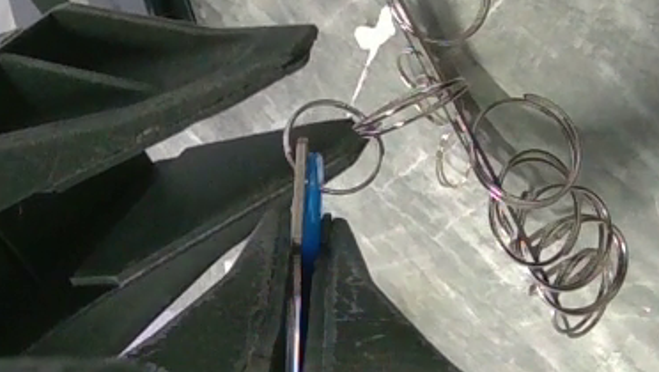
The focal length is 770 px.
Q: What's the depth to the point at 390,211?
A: 355 millimeters
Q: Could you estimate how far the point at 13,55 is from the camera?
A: 187 millimeters
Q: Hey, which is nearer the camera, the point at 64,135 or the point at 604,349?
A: the point at 64,135
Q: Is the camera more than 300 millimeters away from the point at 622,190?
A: no
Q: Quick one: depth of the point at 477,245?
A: 313 millimeters
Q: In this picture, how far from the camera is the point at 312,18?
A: 332 millimeters
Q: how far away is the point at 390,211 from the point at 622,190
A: 136 millimeters
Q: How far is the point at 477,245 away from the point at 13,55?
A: 195 millimeters
